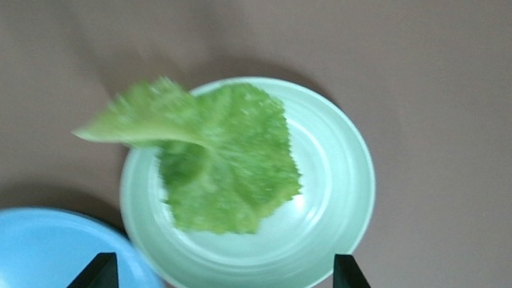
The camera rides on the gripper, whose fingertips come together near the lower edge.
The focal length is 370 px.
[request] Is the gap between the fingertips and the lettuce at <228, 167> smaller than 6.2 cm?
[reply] no
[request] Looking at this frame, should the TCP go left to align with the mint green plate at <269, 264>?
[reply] no
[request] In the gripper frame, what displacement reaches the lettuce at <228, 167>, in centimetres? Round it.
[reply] left by 1; up by 3; forward by 12
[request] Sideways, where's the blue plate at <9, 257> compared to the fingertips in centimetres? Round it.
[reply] left by 19
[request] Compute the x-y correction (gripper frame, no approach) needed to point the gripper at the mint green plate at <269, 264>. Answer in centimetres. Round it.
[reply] right by 3; down by 7
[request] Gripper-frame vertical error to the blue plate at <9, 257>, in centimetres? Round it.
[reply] down by 5
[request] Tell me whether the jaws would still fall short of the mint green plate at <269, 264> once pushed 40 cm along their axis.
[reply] no
